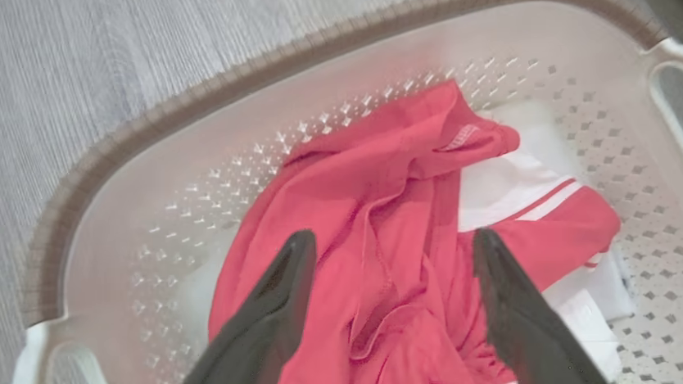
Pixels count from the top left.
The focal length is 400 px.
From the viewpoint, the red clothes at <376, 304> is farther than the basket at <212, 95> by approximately 4.4 cm.
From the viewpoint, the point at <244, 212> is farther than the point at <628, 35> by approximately 6.9 cm.
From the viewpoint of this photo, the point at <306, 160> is 23.6 cm away.
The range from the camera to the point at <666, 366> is 19.0 cm.
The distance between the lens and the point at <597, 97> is 21.1 cm.
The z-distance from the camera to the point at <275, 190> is 23.6 cm.
